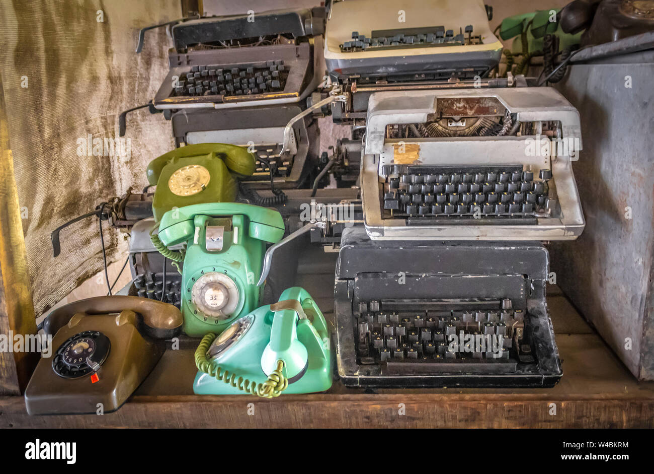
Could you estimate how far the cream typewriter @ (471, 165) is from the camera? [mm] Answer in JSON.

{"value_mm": 906}

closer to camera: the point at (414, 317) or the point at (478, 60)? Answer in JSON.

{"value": "point at (414, 317)"}

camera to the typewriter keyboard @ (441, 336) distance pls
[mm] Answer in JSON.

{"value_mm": 837}

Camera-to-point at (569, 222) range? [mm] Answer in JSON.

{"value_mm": 832}

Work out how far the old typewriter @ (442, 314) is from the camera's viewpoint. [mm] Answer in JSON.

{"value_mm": 870}

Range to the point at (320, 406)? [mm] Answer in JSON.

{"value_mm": 800}

